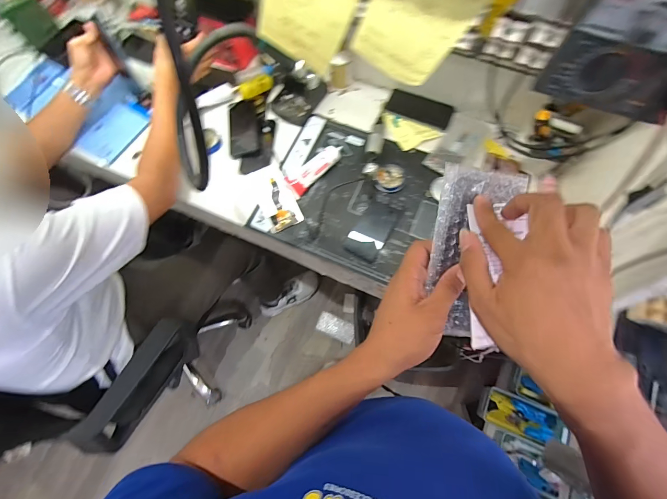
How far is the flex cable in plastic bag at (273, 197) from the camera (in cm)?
71.6
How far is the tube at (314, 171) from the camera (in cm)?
72.5
